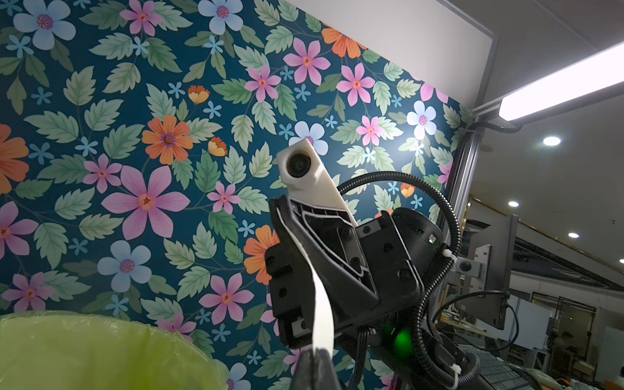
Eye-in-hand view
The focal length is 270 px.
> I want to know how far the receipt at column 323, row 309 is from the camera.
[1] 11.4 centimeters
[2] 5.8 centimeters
[1] 11.4 centimeters
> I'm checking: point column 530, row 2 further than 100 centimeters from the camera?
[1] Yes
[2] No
[1] Yes
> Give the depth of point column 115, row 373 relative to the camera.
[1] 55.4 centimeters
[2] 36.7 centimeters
[2] 36.7 centimeters
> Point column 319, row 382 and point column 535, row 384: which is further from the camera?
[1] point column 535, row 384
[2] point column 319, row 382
[1] point column 535, row 384
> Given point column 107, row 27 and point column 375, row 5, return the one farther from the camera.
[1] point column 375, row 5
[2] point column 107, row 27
[1] point column 375, row 5
